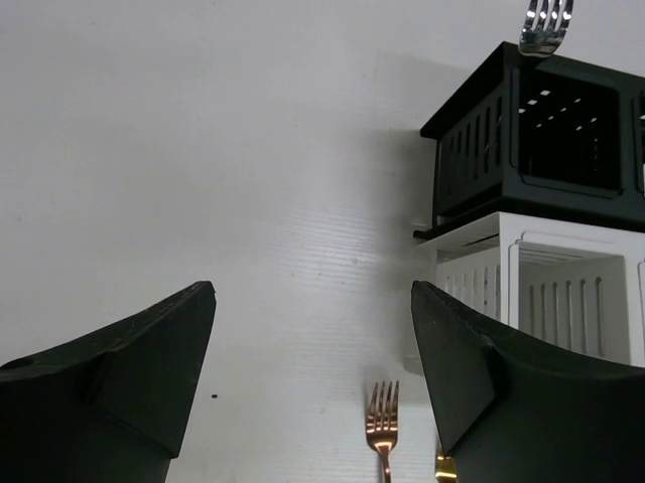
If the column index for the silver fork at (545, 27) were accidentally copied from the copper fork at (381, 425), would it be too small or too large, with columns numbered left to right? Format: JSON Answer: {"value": "too small"}
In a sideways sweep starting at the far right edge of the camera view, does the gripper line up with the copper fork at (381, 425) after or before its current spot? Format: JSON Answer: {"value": "before"}
